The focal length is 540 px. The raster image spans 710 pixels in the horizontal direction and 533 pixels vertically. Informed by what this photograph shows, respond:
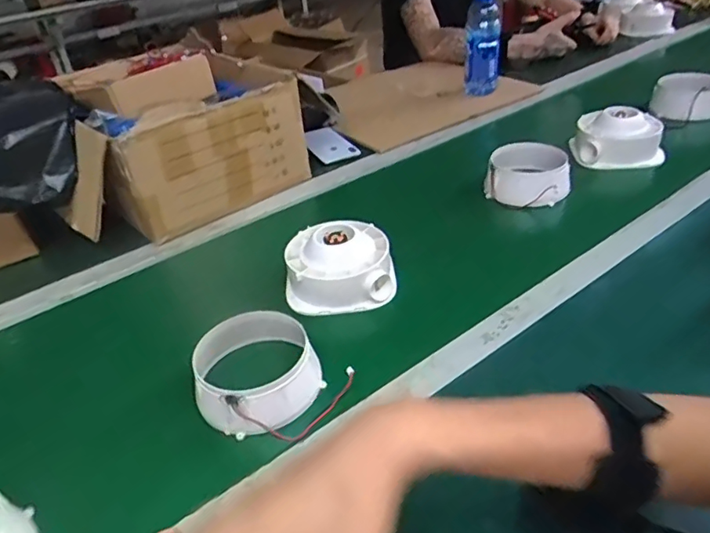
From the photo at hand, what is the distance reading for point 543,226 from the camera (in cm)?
79.9

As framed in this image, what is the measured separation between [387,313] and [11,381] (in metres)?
0.717

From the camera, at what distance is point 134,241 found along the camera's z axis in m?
0.817

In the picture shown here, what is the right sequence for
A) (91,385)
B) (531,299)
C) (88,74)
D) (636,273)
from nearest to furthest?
(531,299), (636,273), (88,74), (91,385)

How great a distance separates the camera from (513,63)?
4.318ft

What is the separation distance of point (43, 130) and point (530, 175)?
672 millimetres

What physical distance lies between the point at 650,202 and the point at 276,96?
0.698 meters

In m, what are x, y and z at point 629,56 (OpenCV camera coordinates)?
(0.748, -0.571, 1.459)

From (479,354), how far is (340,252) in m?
0.201

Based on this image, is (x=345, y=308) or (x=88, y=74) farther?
(x=88, y=74)

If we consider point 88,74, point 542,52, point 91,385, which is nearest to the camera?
point 88,74

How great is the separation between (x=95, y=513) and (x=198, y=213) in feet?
2.315

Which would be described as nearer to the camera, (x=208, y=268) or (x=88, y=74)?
(x=88, y=74)

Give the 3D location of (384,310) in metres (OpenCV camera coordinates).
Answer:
(0.055, 0.082, 1.010)

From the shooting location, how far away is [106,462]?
108.7 centimetres

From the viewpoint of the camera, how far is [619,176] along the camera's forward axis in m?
0.900

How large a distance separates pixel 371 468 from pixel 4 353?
3.192 feet

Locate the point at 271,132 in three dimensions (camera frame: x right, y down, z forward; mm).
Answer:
(-130, -208, 833)

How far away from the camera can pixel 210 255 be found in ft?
3.509

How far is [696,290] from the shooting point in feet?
2.126

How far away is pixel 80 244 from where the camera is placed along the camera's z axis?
0.792m

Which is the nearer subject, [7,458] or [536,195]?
[536,195]

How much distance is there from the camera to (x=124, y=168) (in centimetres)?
71.1
